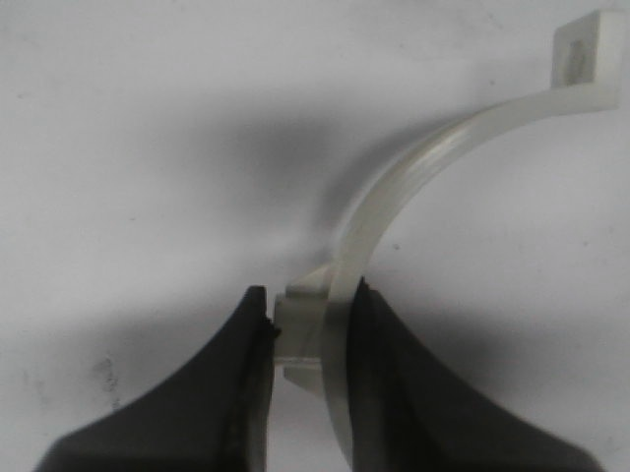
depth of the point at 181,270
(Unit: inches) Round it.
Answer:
6
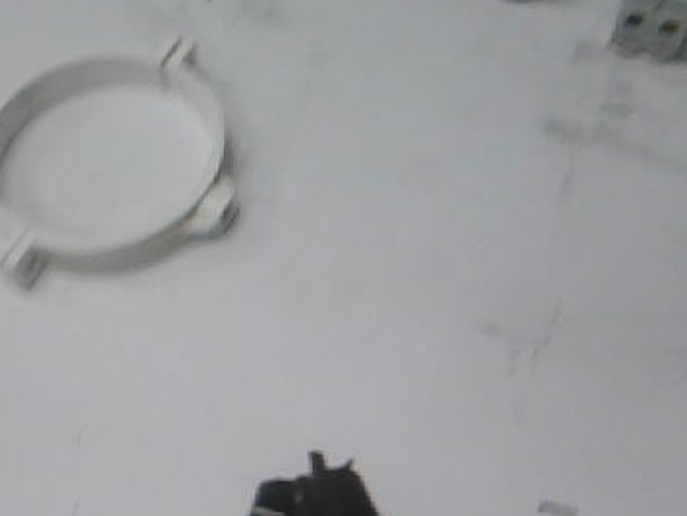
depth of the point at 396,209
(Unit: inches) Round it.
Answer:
18
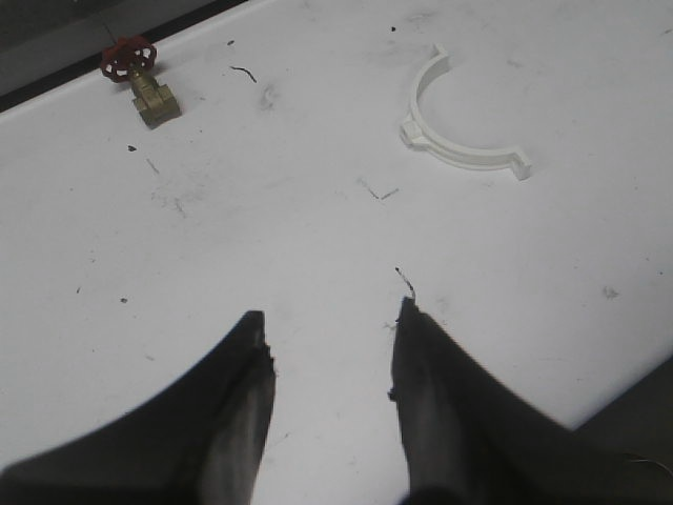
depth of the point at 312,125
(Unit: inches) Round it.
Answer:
18
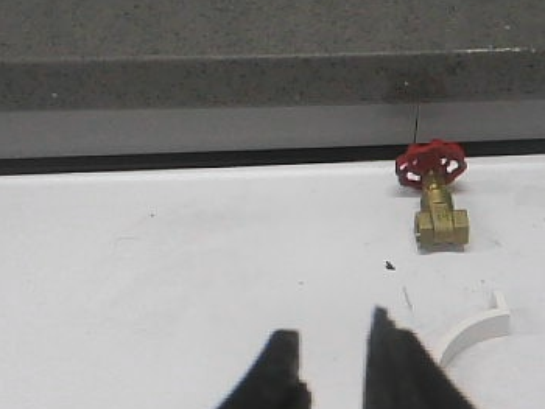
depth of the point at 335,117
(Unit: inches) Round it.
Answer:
22
